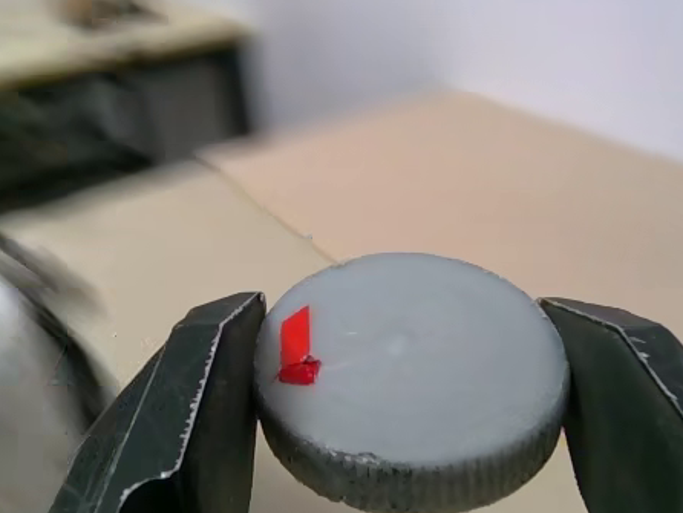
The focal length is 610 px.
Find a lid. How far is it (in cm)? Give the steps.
Location: (412, 380)
Edges: (254, 385), (568, 385)
Size in the image = 568 - 254 = 314 px
Real size ≈ 4.4 cm
Distance = focal length × real size / size in the image = 610 × 4.4 / 314 = 8.5 cm
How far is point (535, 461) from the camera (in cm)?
7.8
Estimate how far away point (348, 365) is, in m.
0.086
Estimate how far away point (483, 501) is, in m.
0.075
